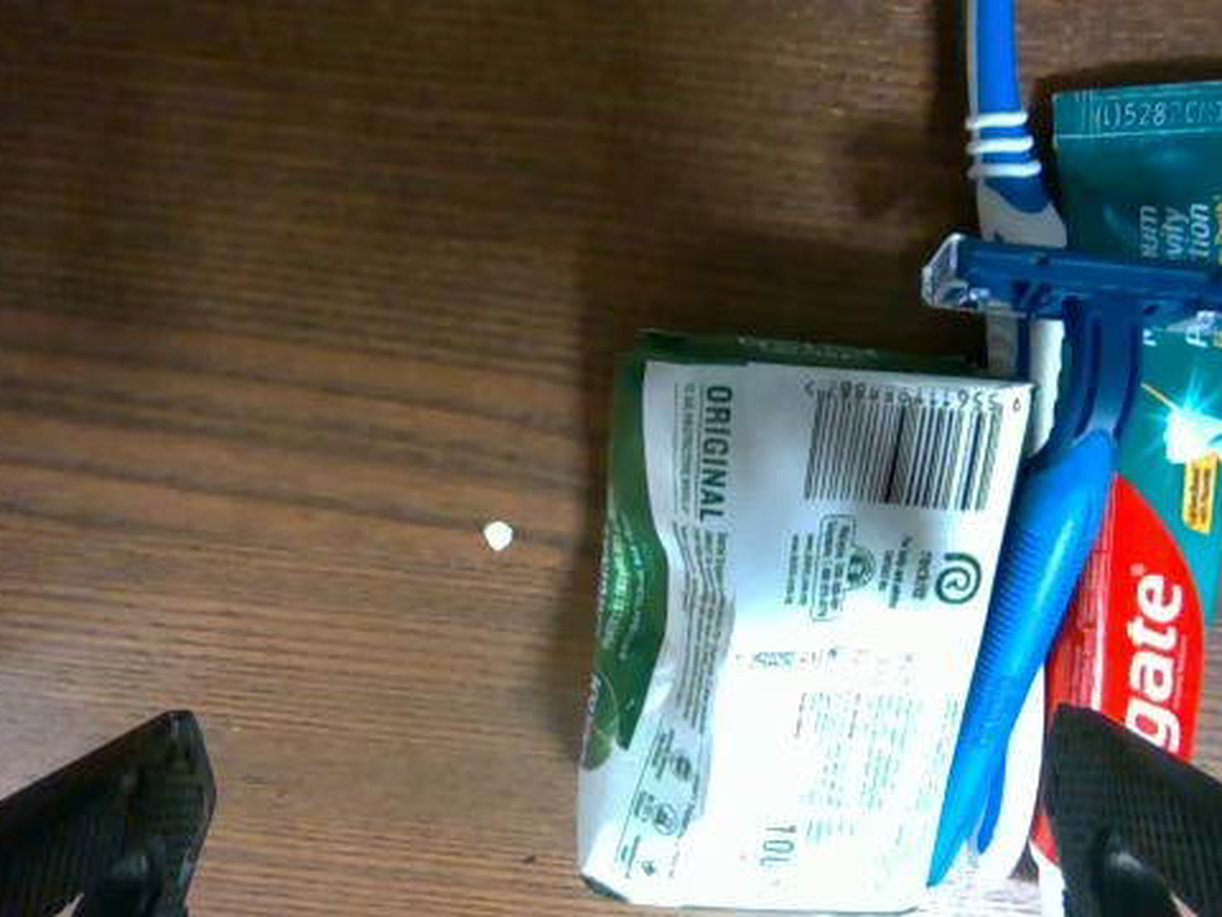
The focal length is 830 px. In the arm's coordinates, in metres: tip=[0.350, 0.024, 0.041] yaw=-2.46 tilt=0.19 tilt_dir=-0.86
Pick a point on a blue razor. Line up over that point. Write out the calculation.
Blue razor: pixel (1113, 296)
Spot straight below the gripper: (607, 626)
Gap right in the picture ≈ 0.066 m
Gap up in the picture ≈ 0.052 m
Picture right, in the arm's axes = (cos(yaw), sin(yaw)) = (cos(-2.46), sin(-2.46)) = (-0.777, -0.630)
Picture up, in the arm's axes = (-sin(yaw), cos(yaw)) = (0.630, -0.777)
Move = gap right × picture right + gap up × picture up = 0.066 × (-0.777, -0.630) + 0.052 × (0.630, -0.777) = (-0.019, -0.082) m
New position = tip + move = (0.350, 0.024) + (-0.019, -0.082) = (0.331, -0.058) m
Distance to move = √((-0.019)² + (-0.082)²) = 0.084 m
Lined up before the move (within 0.02 m)? 0.084 ≥ 0.02, so no
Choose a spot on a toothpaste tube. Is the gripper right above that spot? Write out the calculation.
Toothpaste tube: pixel (1177, 154)
Spot straight below the gripper: (607, 626)
Gap right in the picture ≈ 0.081 m
Gap up in the picture ≈ 0.072 m
Picture right, in the arm's axes = (cos(yaw), sin(yaw)) = (cos(-2.46), sin(-2.46)) = (-0.777, -0.630)
Picture up, in the arm's axes = (-sin(yaw), cos(yaw)) = (0.630, -0.777)
Move = gap right × picture right + gap up × picture up = 0.081 × (-0.777, -0.630) + 0.072 × (0.630, -0.777) = (-0.018, -0.107) m
New position = tip + move = (0.350, 0.024) + (-0.018, -0.107) = (0.332, -0.083) m
Distance to move = √((-0.018)² + (-0.107)²) = 0.109 m
Lined up (within 0.02 m)? 0.109 ≥ 0.02, so no
